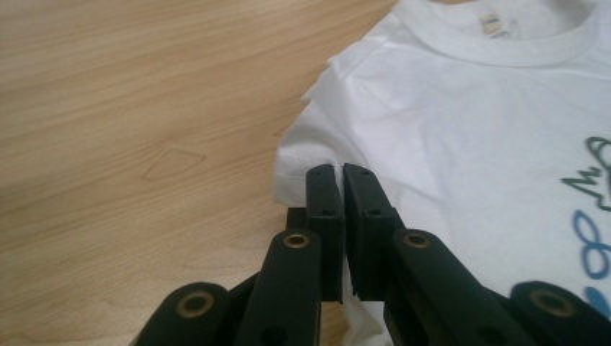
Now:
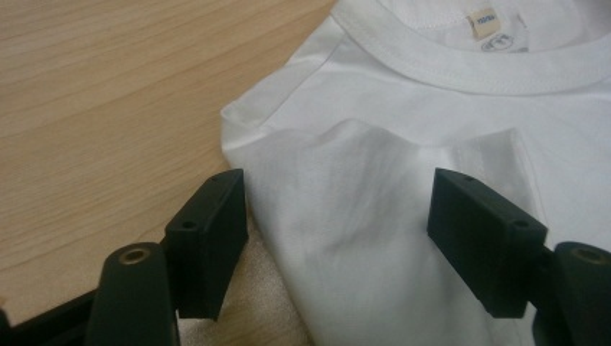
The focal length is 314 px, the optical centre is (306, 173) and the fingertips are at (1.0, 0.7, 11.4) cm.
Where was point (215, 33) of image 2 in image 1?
[310, 20]
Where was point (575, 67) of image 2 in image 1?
[550, 50]
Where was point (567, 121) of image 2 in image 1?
[544, 84]
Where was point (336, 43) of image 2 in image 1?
[394, 29]
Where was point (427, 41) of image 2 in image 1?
[454, 30]
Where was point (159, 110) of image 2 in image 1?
[279, 63]
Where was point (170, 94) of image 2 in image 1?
[285, 55]
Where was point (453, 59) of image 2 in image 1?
[470, 42]
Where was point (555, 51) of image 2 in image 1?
[537, 39]
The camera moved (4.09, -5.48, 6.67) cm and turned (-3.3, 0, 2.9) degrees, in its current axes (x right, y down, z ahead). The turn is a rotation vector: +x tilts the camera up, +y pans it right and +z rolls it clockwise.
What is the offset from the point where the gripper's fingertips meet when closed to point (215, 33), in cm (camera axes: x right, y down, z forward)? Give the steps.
Same point in image 1: (310, 20)
Lens distortion: small
Corrected for the turn = (310, 20) rotated by (3.3, 0, -2.9) degrees = (302, -3)
Shift in x = 302 - 215 = 87 px
Pixels from centre = 302 - 306 = -4 px
Depth = (focal length · move right - pixels from centre · move ahead) / shift = (314 · 4.09 - (-4) · 6.67) / 87 = (1284.26 - (-26.68)) / 87 = 1310.94 / 87 = 15.1 cm
Right of the camera = (x - centre x) · depth / focal length = (215 - 306) · 15.1 / 314 = -4.4 cm
Down from the camera = (y - centre y) · depth / focal length = (33 - 173) · 15.1 / 314 = -6.7 cm
From the fingertips = (right, down, depth) - fingertips = (-4.4, -6.7, 15.1) - (1.0, 0.7, 11.4) = (-5.4, -7.4, 3.7) cm
Is that point where the fingertips would close? no
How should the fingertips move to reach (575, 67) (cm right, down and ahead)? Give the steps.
Same point in image 1: (550, 50)
Lens distortion: small
Corrected for the turn = (550, 50) rotated by (3.3, 0, -2.9) degrees = (549, 16)
Shift in y = 16 - 67 = -51 px
Pixels from centre = 16 - 173 = -157 px
Depth = (focal length · move down - pixels from centre · move ahead) / shift = (314 · (-5.48) - (-157) · 6.67) / (-51) = (-1720.72 - (-1047.19)) / (-51) = -673.53 / (-51) = 13.2 cm
Right of the camera ≈ 11.5 cm
Down from the camera ≈ -4.5 cm
From the fingertips = (right, down, depth) - fingertips = (11.5, -4.5, 13.2) - (1.0, 0.7, 11.4) = (10.5, -5.2, 1.8) cm
Is that point where the fingertips would close? no
